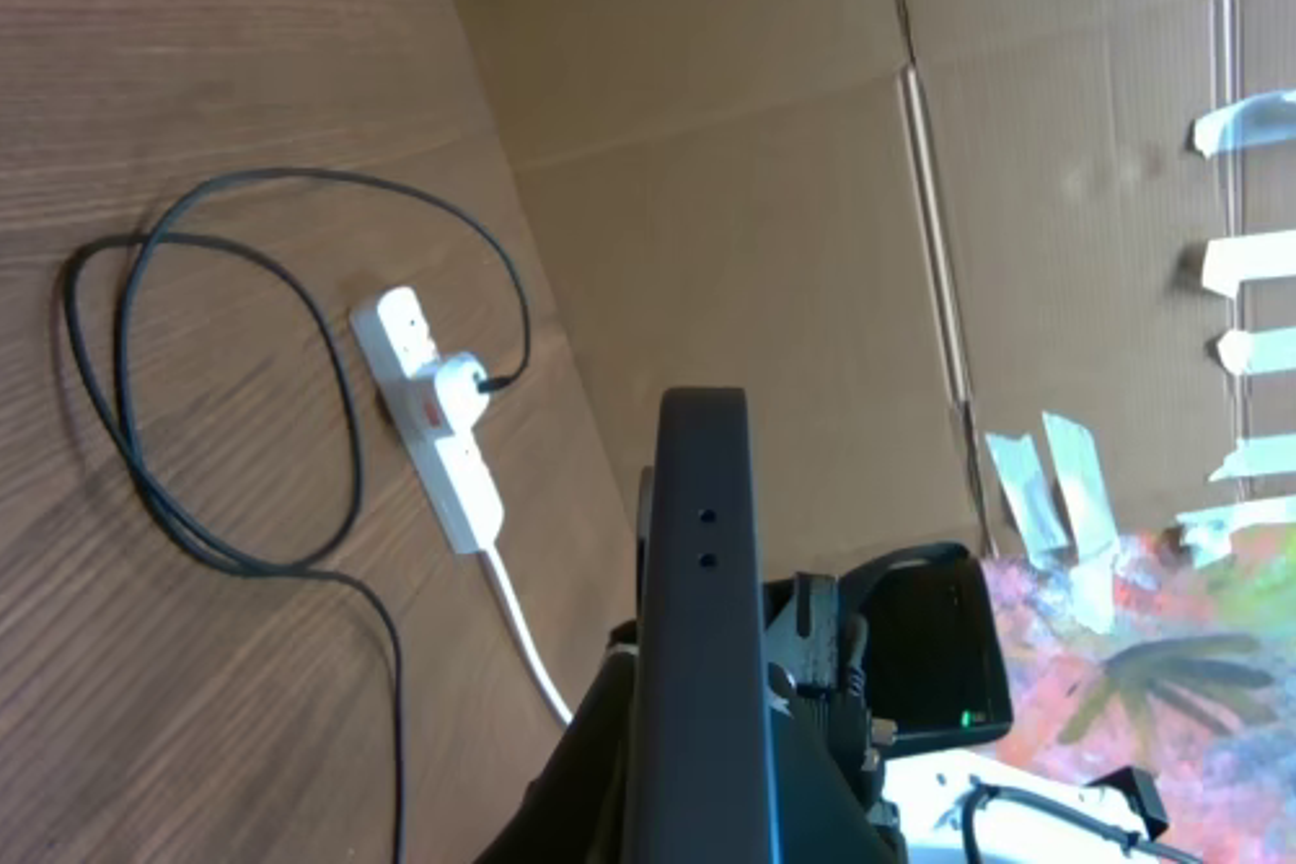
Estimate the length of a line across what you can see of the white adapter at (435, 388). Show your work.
Physical size ≈ 20.2 cm
Endpoints: (391, 290), (498, 525)
Size in pixels = sqrt((498 - 391)^2 + (525 - 290)^2) = 258 px
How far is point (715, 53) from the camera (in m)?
0.862
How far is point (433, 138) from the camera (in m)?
0.757
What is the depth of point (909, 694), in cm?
27.3
